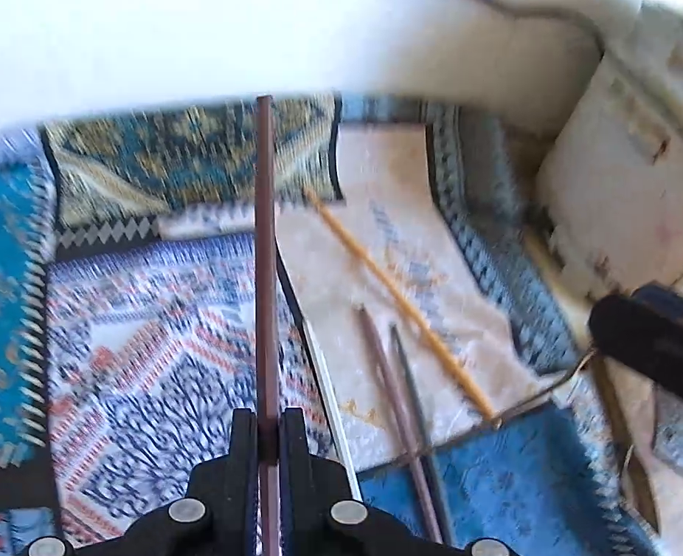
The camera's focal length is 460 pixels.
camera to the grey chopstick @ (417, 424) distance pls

11.1 inches

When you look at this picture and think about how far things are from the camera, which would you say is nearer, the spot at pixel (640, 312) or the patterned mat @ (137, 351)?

the spot at pixel (640, 312)

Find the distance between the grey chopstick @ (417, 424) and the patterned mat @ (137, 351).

7.3 inches

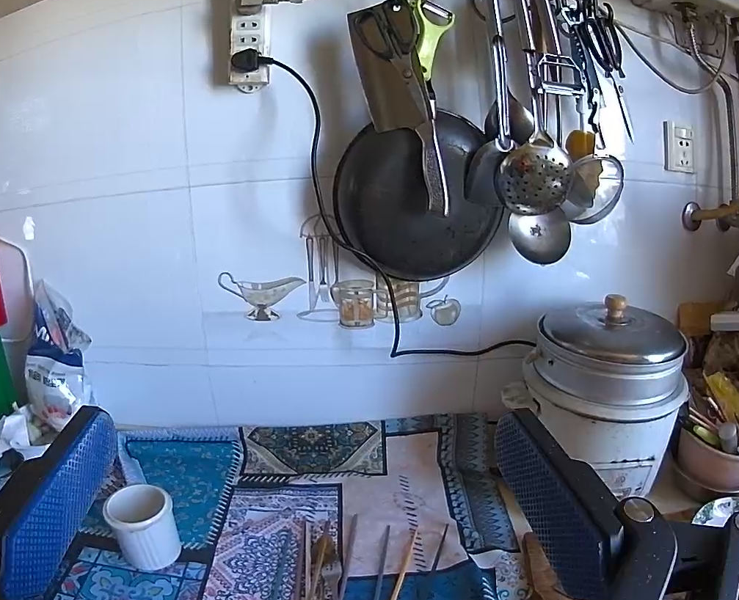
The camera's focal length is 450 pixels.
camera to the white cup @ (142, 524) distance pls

17.5 inches

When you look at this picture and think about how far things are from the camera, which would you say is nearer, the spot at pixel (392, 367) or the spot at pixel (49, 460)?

the spot at pixel (49, 460)

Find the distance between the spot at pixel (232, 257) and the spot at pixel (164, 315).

6.1 inches

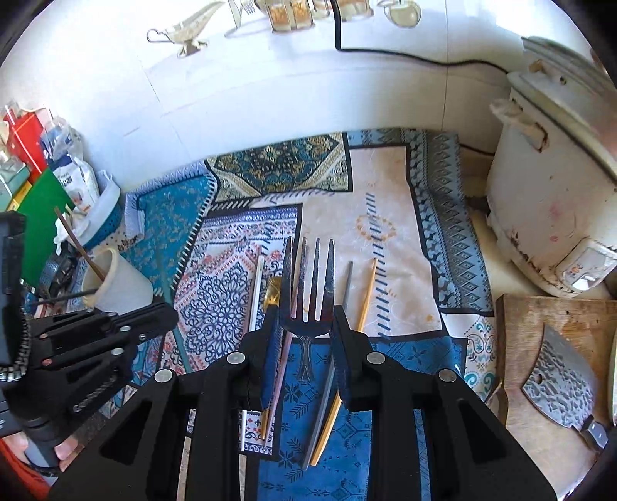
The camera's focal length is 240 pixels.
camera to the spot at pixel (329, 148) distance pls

13.2 inches

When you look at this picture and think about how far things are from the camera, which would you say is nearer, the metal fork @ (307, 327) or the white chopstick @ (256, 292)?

the metal fork

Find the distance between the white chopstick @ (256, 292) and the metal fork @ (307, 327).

6.6 inches

